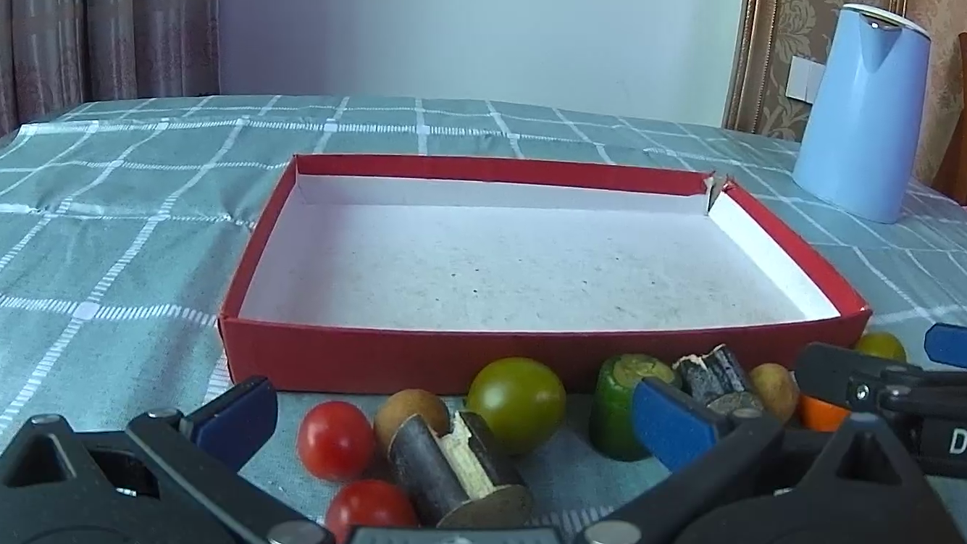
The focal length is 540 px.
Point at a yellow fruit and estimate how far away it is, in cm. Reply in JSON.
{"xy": [774, 384], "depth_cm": 19.3}
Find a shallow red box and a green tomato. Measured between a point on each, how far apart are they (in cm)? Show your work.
Shallow red box: pixel (380, 272), depth ~ 28.8 cm
Green tomato: pixel (521, 400), depth ~ 17.6 cm
Difference across the image ~ 7.3 cm
Depth difference = 28.8 - 17.6 = 11.2 cm
Straight-line distance = sqrt(difference across the image**2 + depth difference**2) = sqrt(7.3**2 + 11.2**2) = 13.4 cm
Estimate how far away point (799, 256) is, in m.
0.299
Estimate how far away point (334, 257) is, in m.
0.297
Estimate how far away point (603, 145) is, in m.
0.550
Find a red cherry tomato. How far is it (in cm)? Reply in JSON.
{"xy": [335, 436], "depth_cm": 16.3}
